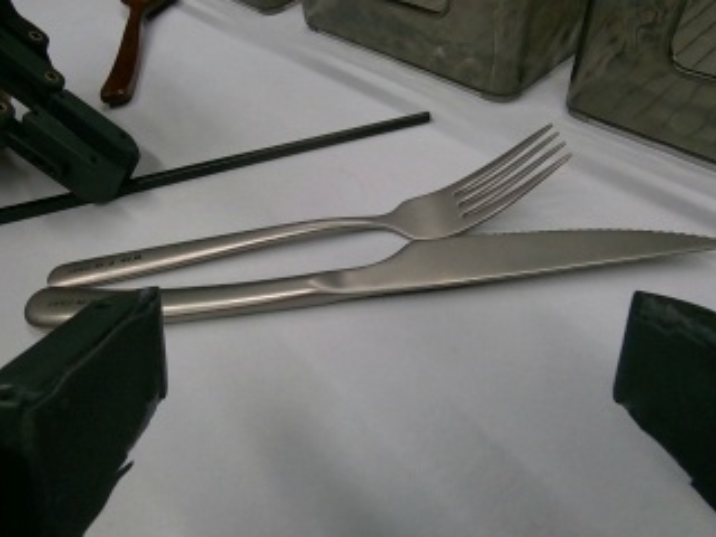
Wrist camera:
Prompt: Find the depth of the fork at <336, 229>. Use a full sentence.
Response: Relative to the camera, the fork at <336, 229> sits at a depth of 18.0 cm.

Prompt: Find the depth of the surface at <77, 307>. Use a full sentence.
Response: Relative to the camera, the surface at <77, 307> sits at a depth of 16.6 cm.

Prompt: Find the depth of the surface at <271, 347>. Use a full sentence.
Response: Relative to the camera, the surface at <271, 347> sits at a depth of 15.4 cm.

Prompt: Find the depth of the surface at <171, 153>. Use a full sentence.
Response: Relative to the camera, the surface at <171, 153> sits at a depth of 22.8 cm.

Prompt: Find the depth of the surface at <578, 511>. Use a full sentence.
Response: Relative to the camera, the surface at <578, 511> sits at a depth of 11.5 cm.

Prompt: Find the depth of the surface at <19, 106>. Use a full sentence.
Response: Relative to the camera, the surface at <19, 106> sits at a depth of 24.5 cm.

